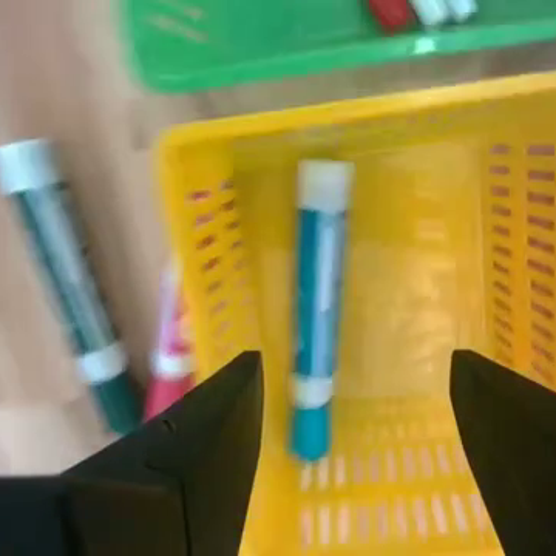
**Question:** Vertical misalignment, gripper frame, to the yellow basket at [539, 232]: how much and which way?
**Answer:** up 0.6 inches

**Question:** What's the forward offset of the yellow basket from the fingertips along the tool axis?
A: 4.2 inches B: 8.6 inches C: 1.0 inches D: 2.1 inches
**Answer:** D: 2.1 inches

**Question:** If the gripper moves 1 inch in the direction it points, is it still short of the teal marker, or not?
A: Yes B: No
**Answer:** A: Yes

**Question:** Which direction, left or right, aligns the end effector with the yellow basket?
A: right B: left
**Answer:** A: right

